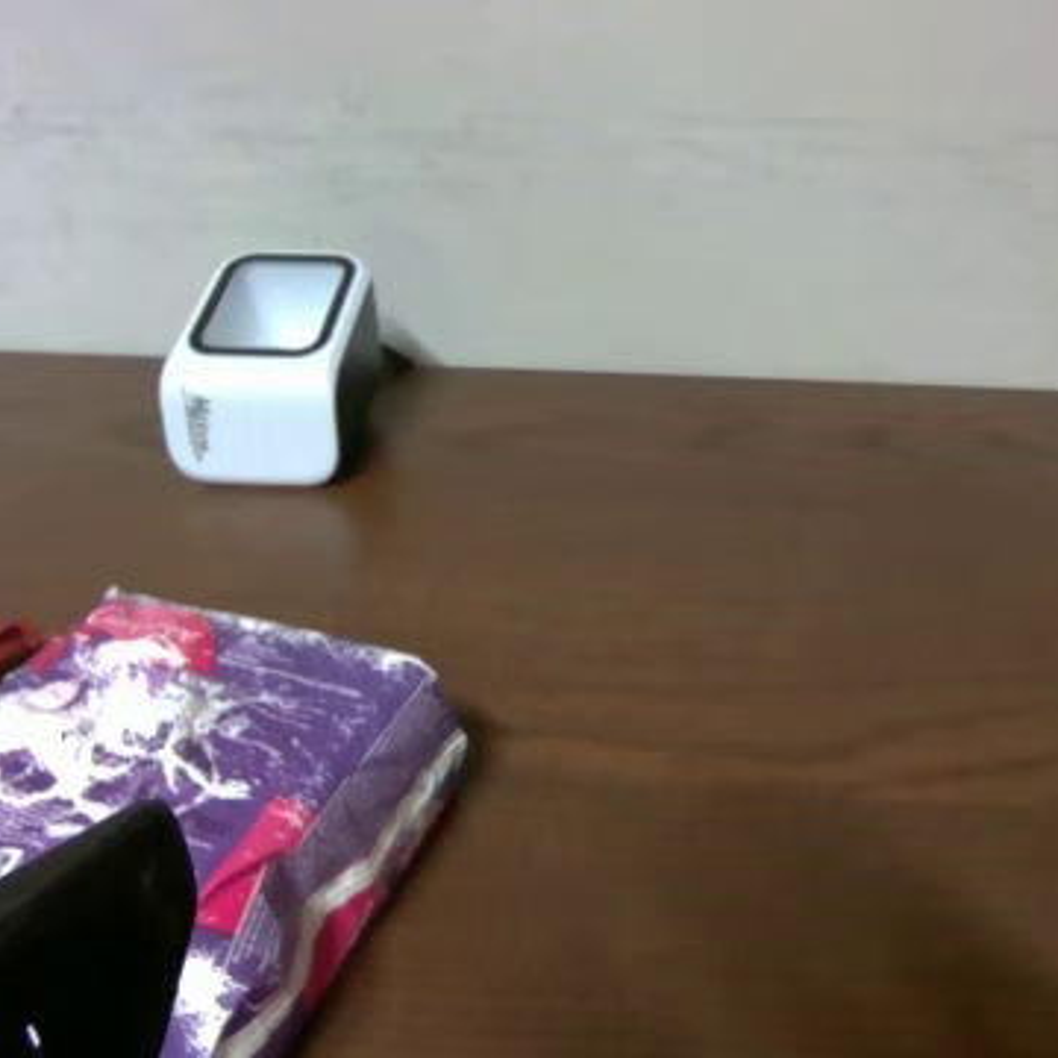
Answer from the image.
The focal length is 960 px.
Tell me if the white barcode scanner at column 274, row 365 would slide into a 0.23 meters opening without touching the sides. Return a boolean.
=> true
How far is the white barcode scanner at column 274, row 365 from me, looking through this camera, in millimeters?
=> Roughly 461 millimeters.
